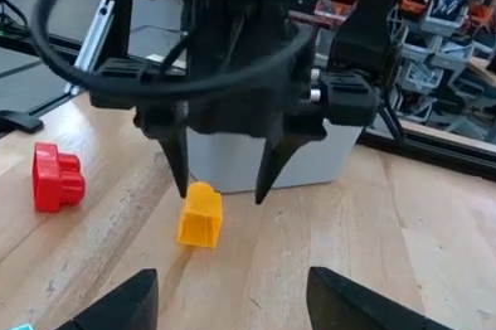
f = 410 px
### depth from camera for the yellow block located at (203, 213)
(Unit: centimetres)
about 30.9 centimetres

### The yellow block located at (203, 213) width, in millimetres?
about 31 millimetres

